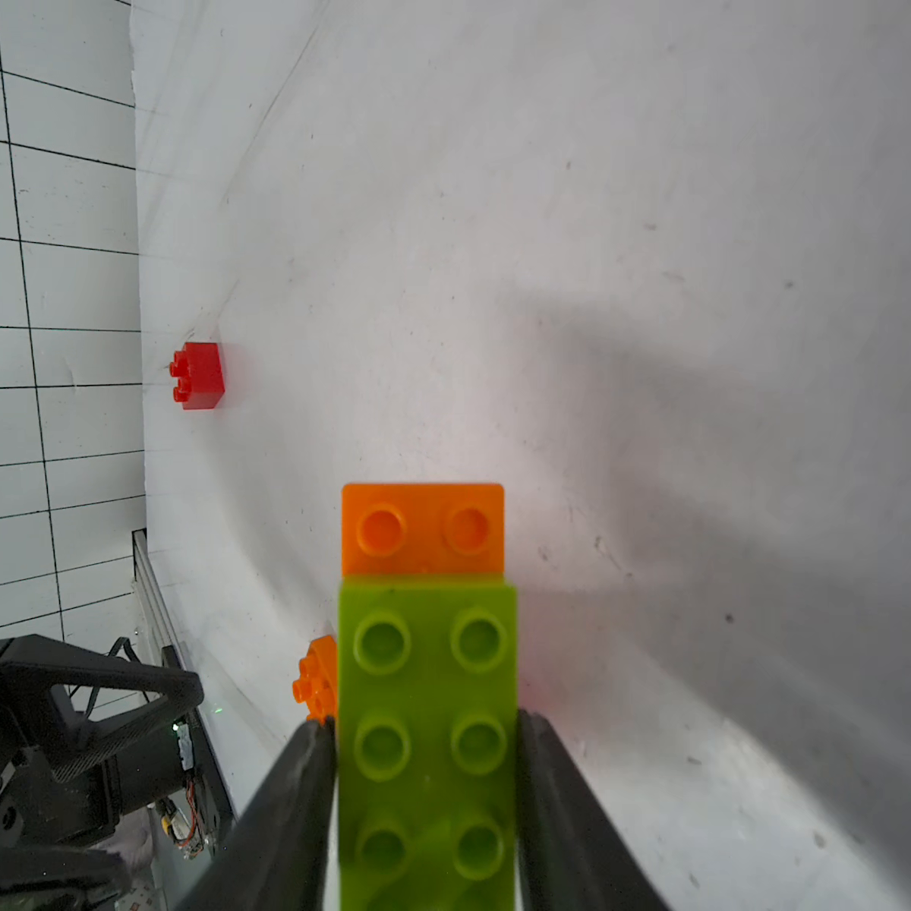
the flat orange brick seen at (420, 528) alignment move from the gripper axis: 0.1 cm to the left, 3.5 cm up
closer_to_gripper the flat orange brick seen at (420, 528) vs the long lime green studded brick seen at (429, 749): the long lime green studded brick
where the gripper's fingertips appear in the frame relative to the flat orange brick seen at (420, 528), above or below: below
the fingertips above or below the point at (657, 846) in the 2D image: above
